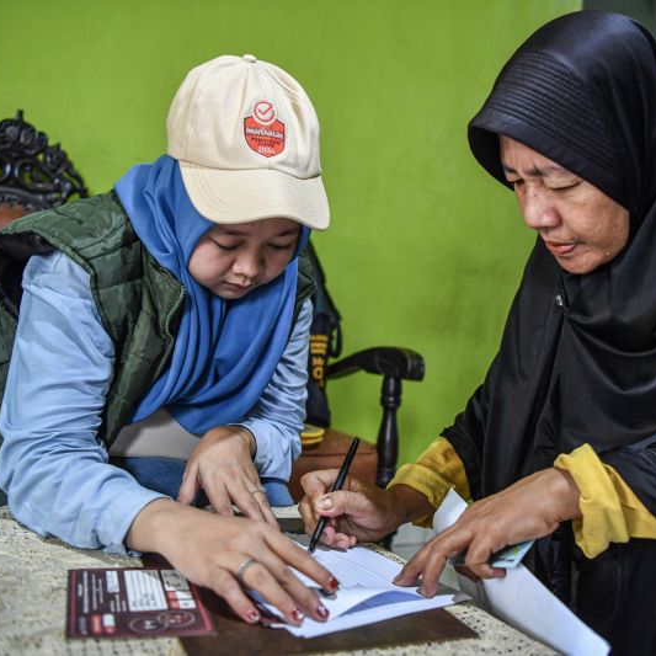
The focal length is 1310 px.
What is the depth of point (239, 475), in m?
1.59
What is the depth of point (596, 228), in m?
1.59
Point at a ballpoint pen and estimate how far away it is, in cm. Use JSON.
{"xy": [335, 489], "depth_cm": 155.9}
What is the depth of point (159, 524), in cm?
135.4
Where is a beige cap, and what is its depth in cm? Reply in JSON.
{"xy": [248, 143], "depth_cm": 158.4}
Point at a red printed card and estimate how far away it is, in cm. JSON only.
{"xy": [134, 604], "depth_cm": 124.0}
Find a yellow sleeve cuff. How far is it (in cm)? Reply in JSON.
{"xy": [607, 505], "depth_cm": 137.4}
